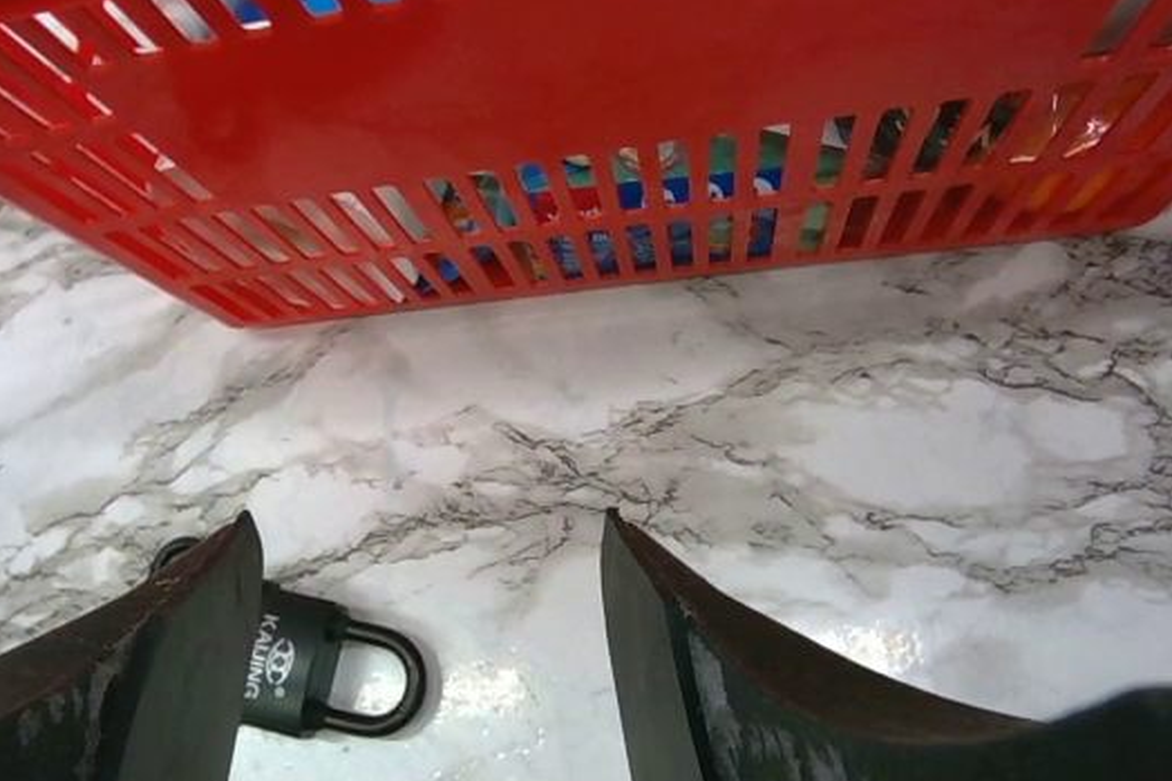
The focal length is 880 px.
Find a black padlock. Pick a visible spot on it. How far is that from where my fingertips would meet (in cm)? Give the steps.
Where the fingertips would meet: at (428, 544), depth ≈ 14.9 cm
Black padlock: at (303, 636), depth ≈ 33.3 cm
Ahead = object depth − fingertip depth = 33.3 − 14.9 = 18.4 cm
Right of the fingertips ≈ -5.5 cm
Down from the fingertips ≈ 6.0 cm
Straight-line distance = √(ahead² + right² + down²) = √(18.4² + (-5.5)² + 6.0²) = 20.1 cm
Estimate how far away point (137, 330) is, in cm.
44.0
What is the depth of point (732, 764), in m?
0.077
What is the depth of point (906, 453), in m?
0.319
